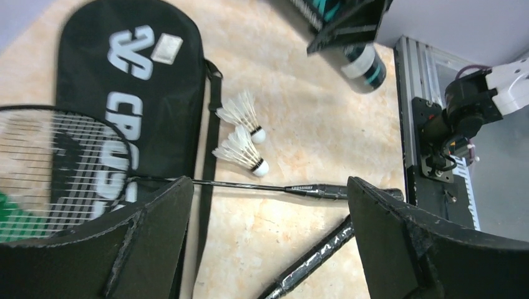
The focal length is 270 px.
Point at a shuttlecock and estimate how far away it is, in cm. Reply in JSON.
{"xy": [236, 151], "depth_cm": 39.4}
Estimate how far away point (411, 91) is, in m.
0.616
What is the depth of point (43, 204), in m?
0.315
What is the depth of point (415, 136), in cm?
54.8
